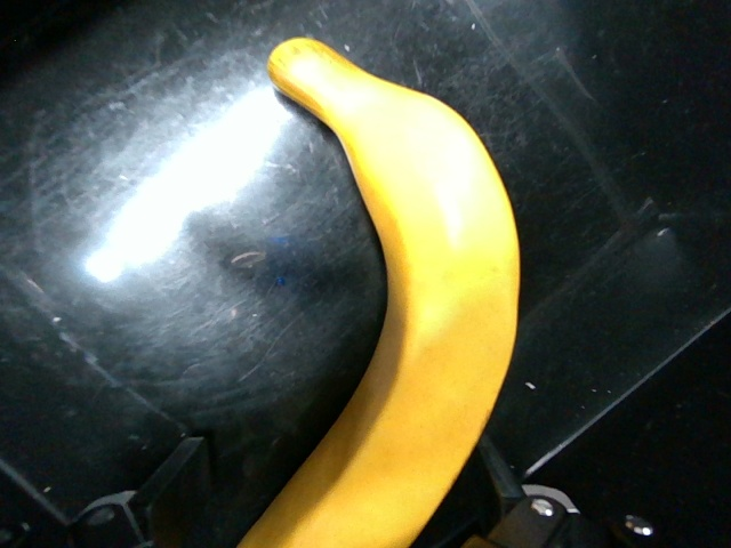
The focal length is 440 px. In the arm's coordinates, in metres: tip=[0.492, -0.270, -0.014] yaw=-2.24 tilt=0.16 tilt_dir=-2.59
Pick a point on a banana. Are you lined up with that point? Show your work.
Banana: pixel (392, 456)
Going straight down, the gripper lands at: (341, 446)
Gap right in the picture ≈ 0.011 m
Gap up in the picture ≈ 0.020 m (measured parallel to the ground, though from here the point appears below the landing spot)
Picture right, in the arm's axes = (cos(yaw), sin(yaw)) = (cos(-2.24), sin(-2.24)) = (-0.620, -0.784)
Picture up, in the arm's axes = (-sin(yaw), cos(yaw)) = (0.784, -0.620)
Move = gap right * picture right + gap up * picture up = 0.011 * (-0.620, -0.784) + 0.020 * (0.784, -0.620) = (0.009, -0.021) m
Target = tip + move = (0.492, -0.270) + (0.009, -0.021) = (0.501, -0.291) m
Distance to move = sqrt(0.009^2 + (-0.021)^2) = 0.023 m
Lined up (within 0.02 m)? 0.023 >= 0.02, so no
